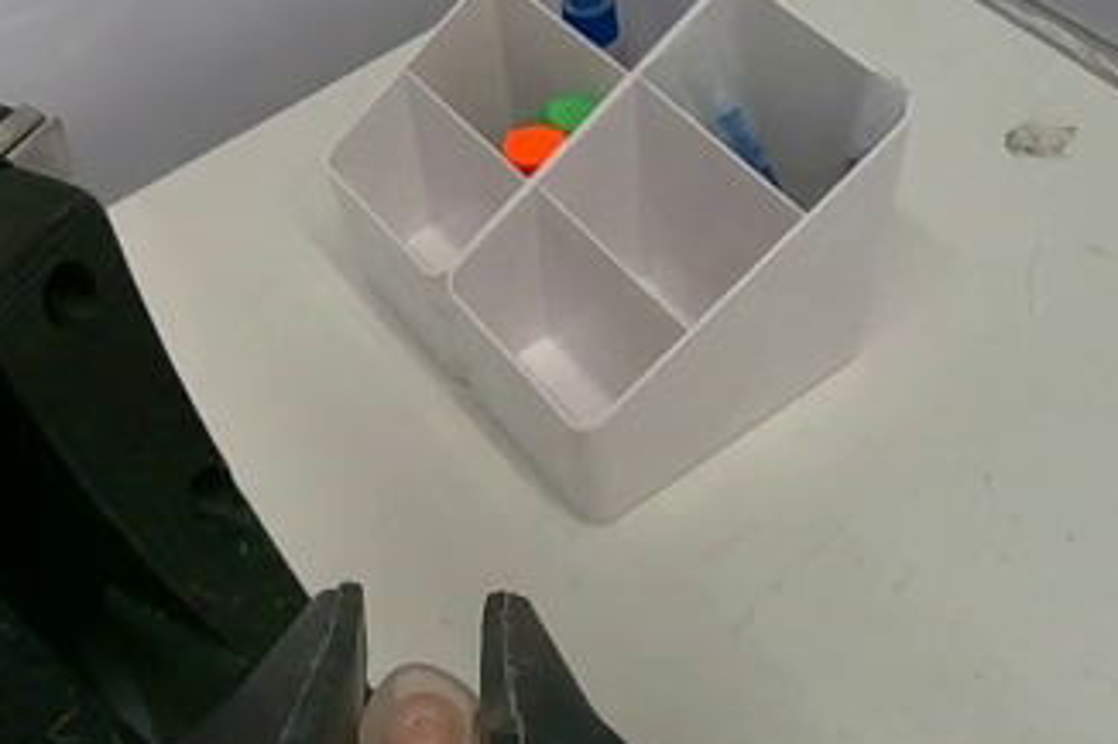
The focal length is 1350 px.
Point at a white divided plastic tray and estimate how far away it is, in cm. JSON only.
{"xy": [756, 324], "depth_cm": 48.6}
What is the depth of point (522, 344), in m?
0.559
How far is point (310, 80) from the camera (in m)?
0.749
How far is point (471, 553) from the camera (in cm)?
52.2
